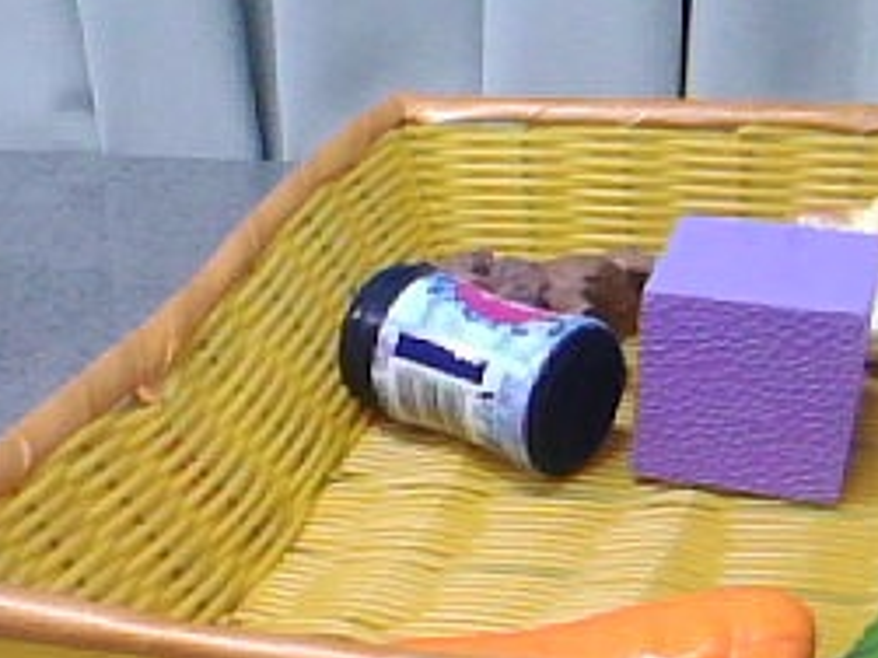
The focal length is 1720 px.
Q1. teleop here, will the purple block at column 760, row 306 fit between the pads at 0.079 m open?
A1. Yes

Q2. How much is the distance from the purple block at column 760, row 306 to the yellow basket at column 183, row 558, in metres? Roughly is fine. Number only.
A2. 0.17

